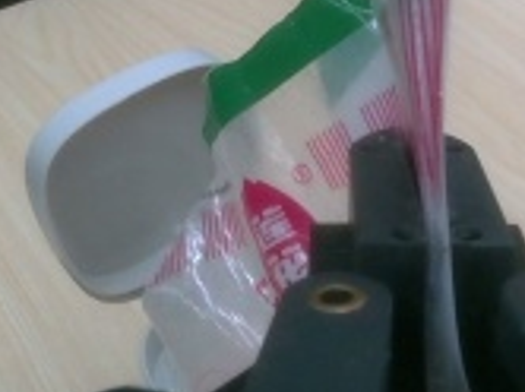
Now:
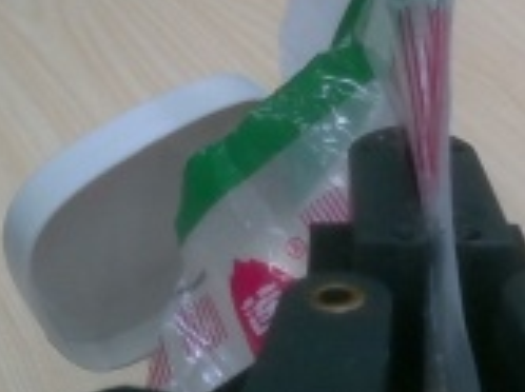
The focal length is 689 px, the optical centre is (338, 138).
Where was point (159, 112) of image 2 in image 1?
[140, 73]
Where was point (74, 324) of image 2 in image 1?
[82, 248]
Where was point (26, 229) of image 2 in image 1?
[40, 160]
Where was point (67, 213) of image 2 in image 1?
[73, 147]
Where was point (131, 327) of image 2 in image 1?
[129, 260]
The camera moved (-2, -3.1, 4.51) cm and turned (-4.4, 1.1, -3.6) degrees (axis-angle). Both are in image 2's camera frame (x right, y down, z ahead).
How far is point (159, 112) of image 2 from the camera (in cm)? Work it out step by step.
In image 1: (140, 73)
Lens distortion: small
Without the rotation = (140, 73) rotated by (4.4, -1.1, 3.6) degrees = (130, 6)
Shift in y = 6 - 112 = -106 px
Pixels from centre = 6 - 138 = -132 px
Depth = (focal length * move down - pixels from centre * move ahead) / shift = (689 * (-3.1) - (-132) * 4.51) / (-106) = (-2135.9 - (-595.32)) / (-106) = -1540.58 / (-106) = 14.5 cm
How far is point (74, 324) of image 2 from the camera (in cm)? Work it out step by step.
In image 1: (82, 248)
Lens distortion: small
Without the rotation = (82, 248) rotated by (4.4, -1.1, 3.6) degrees = (64, 178)
Shift in y = 178 - 324 = -146 px
Pixels from centre = 178 - 138 = 40 px
Depth = (focal length * move down - pixels from centre * move ahead) / shift = (689 * (-3.1) - 40 * 4.51) / (-146) = (-2135.9 - 180.4) / (-146) = -2316.3 / (-146) = 15.9 cm
